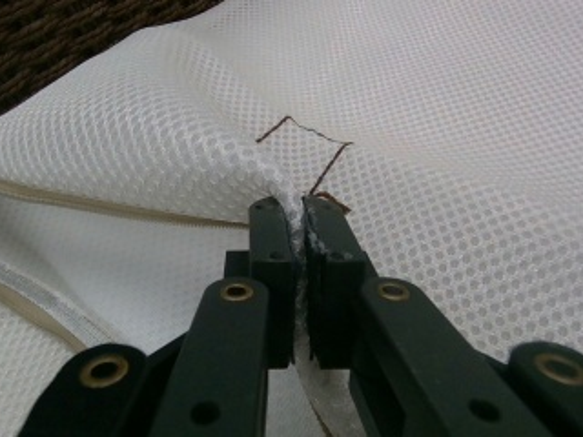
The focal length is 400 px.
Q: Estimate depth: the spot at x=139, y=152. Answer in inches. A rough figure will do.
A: 5 inches
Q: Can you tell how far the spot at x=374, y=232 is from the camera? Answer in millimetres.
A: 141 millimetres
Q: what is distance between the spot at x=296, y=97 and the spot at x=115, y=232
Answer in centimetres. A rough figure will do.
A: 12 centimetres
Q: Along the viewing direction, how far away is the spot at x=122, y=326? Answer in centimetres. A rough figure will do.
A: 13 centimetres
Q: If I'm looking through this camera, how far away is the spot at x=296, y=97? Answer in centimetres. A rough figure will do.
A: 22 centimetres
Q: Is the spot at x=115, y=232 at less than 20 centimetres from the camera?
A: yes
